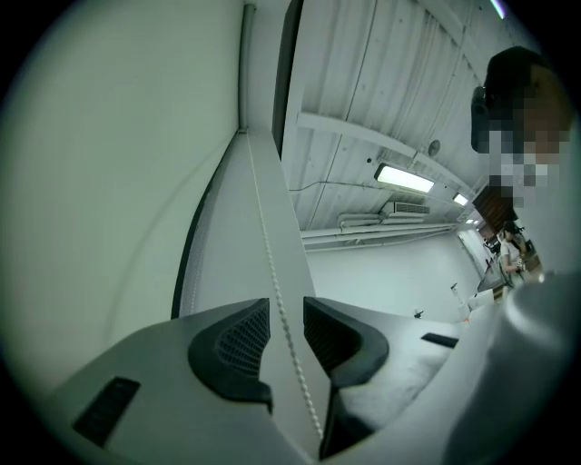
Question: For the point at (x=269, y=203) and the point at (x=251, y=271), whose distance to the camera is larger?
Answer: Farther: the point at (x=269, y=203)

Question: Determine whether the point at (x=255, y=128) or the point at (x=370, y=210) is closer to the camera.
Answer: The point at (x=255, y=128), it seems.

Question: Compared with the point at (x=335, y=161), is the point at (x=371, y=219) farther from the camera?
Answer: yes

Question: depth from camera for the point at (x=414, y=262)
Use feet. Round it.
Answer: I'd say 8 ft.

Question: Can you measure the point at (x=335, y=161) to the point at (x=370, y=210), in feet? Round it.
Answer: It's about 4 ft.

